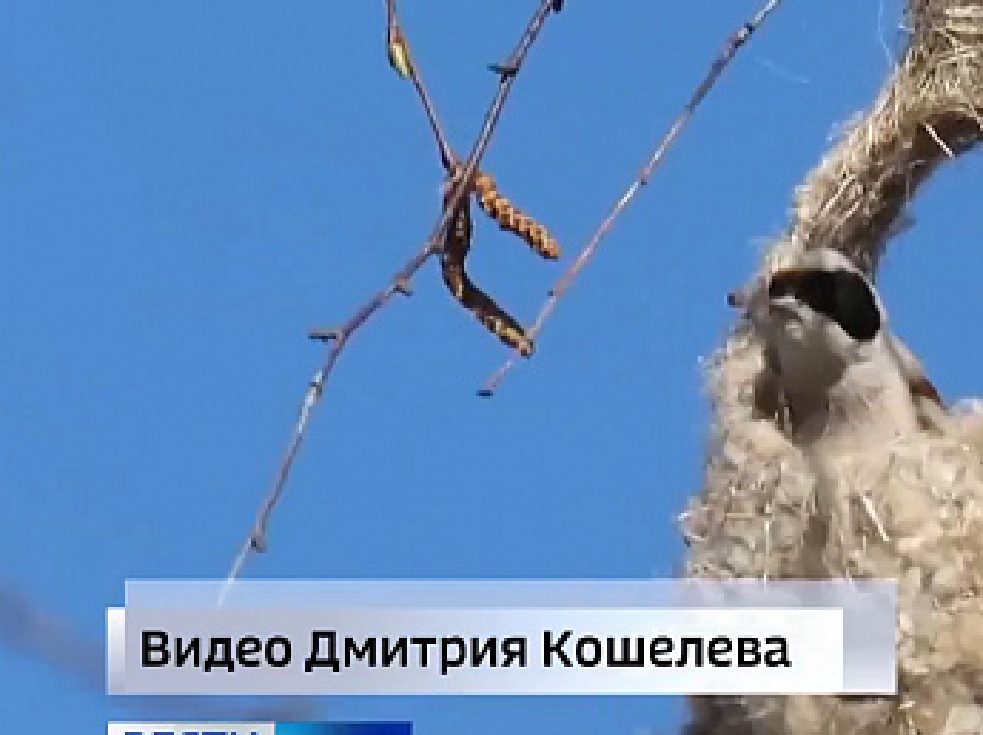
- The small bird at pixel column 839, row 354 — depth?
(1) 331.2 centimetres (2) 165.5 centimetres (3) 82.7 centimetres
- (3)
